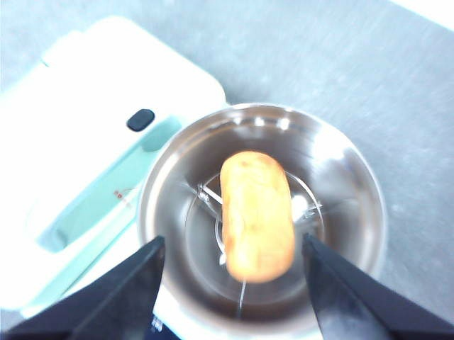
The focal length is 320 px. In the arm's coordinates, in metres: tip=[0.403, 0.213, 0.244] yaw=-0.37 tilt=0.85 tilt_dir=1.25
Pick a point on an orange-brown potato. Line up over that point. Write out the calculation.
Orange-brown potato: at (257, 214)
Going straight down, the gripper lands at: (240, 280)
Gap right in the picture ≈ 0.011 m
Gap up in the picture ≈ 0.038 m
Picture right, in the arm's axes = (cos(yaw), sin(yaw)) = (cos(-0.37), sin(-0.37)) = (0.932, -0.362)
Picture up, in the arm's axes = (-sin(yaw), cos(yaw)) = (0.362, 0.932)
Move = gap right · picture right + gap up · picture up = 0.011 · (0.932, -0.362) + 0.038 · (0.362, 0.932) = (0.024, 0.031) m
Goal = tip + move = (0.403, 0.213) + (0.024, 0.031) = (0.427, 0.244) m
Distance to move = √(0.024² + 0.031²) = 0.039 m
Already lined up (within 0.02 m)? 0.039 ≥ 0.02, so no
